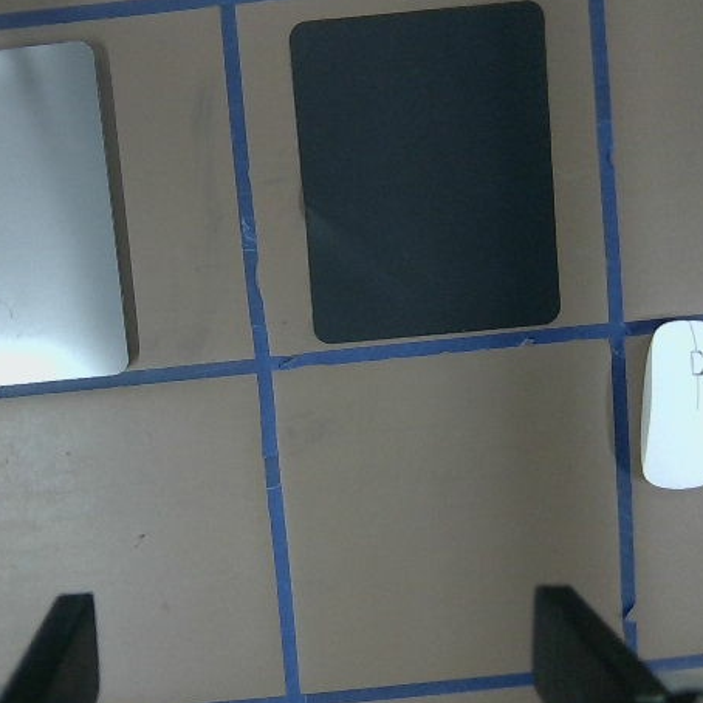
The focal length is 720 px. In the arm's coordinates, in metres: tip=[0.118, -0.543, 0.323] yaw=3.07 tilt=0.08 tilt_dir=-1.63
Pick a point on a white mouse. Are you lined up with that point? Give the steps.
White mouse: pixel (692, 378)
Spot straight below the gripper: (277, 419)
Offset right in the image ≈ 0.270 m
Offset up in the image ≈ 0.022 m
Image right, in the arm's axes = (cos(yaw), sin(yaw)) = (cos(3.07), sin(3.07)) = (-0.997, 0.072)
Image up, in the arm's axes = (-sin(yaw), cos(yaw)) = (-0.072, -0.997)
Move = offset right × image right + offset up × image up = 0.270 × (-0.997, 0.072) + 0.022 × (-0.072, -0.997) = (-0.271, -0.002) m
Goal = tip + move = (0.118, -0.543) + (-0.271, -0.002) = (-0.153, -0.545) m
Length of the move = √((-0.271)² + (-0.002)²) = 0.271 m
Lined up (within 0.02 m)? 0.271 ≥ 0.02, so no
